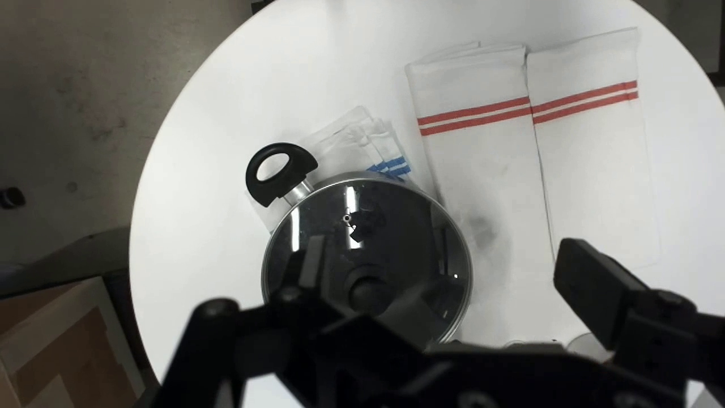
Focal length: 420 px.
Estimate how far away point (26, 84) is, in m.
1.192
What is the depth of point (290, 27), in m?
0.529
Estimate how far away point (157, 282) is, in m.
0.610
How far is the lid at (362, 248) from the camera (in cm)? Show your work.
Physical size ~ 23.3 cm
Endpoints: (280, 223), (470, 281)
Size in pixels = sqrt((470 - 280)**2 + (281 - 223)**2) = 199 px
Depth = focal length * physical size / size in pixels = 420 * 23.3 / 199 = 49.2 cm
